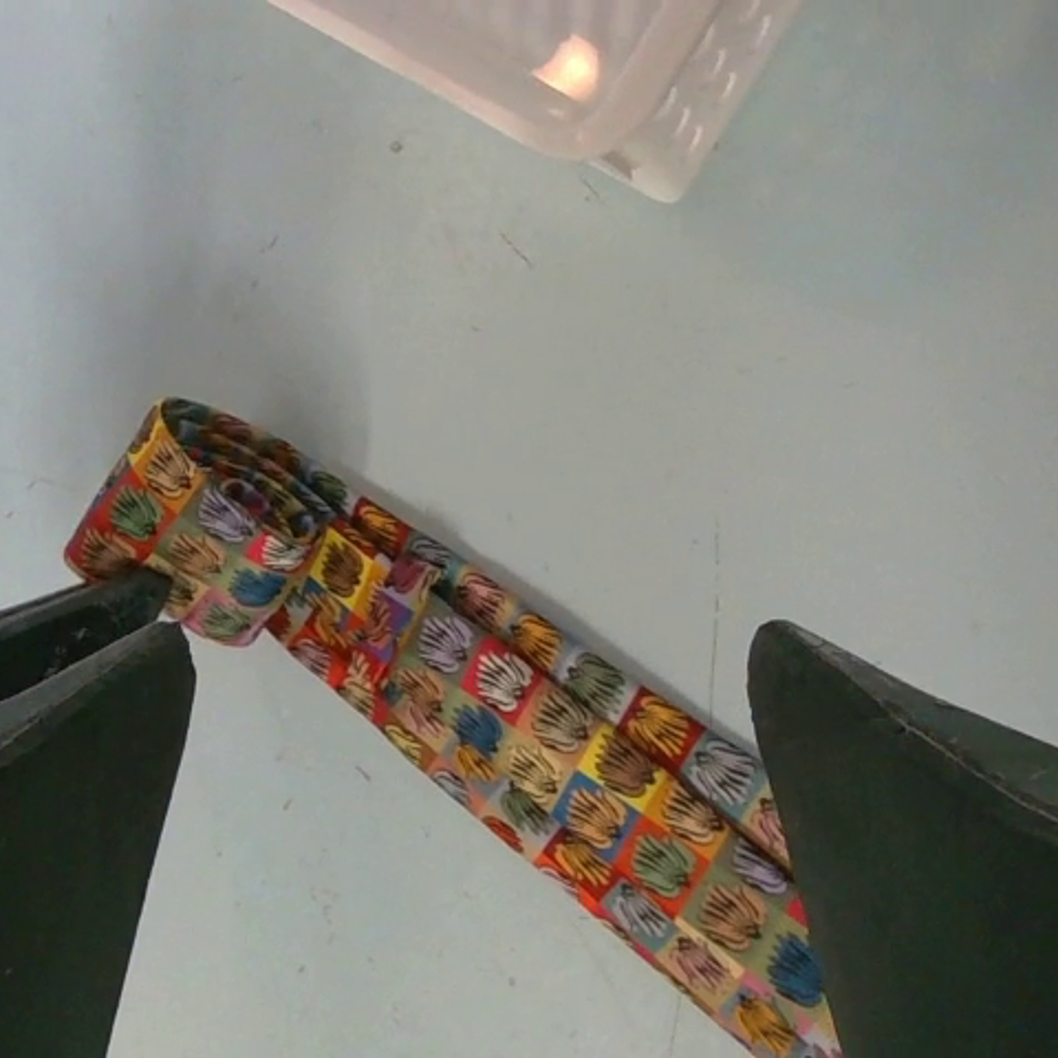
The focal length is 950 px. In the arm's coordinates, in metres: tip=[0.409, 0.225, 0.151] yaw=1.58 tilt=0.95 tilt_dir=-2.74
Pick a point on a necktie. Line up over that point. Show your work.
Necktie: at (613, 792)
Where the gripper would land: (701, 574)
Offset right in the image ≈ -0.024 m
Offset up in the image ≈ -0.065 m
Image right, in the arm's axes = (cos(yaw), sin(yaw)) = (cos(1.58), sin(1.58)) = (-0.009, 1.000)
Image up, in the arm's axes = (-sin(yaw), cos(yaw)) = (-1.000, -0.009)
Move = offset right × image right + offset up × image up = -0.024 × (-0.009, 1.000) + (-0.065) × (-1.000, -0.009) = (0.065, -0.023) m
Target = tip + move = (0.409, 0.225) + (0.065, -0.023) = (0.474, 0.202) m
Distance to move = √(0.065² + (-0.023)²) = 0.069 m
Already lined up (within 0.02 m)? 0.069 ≥ 0.02, so no
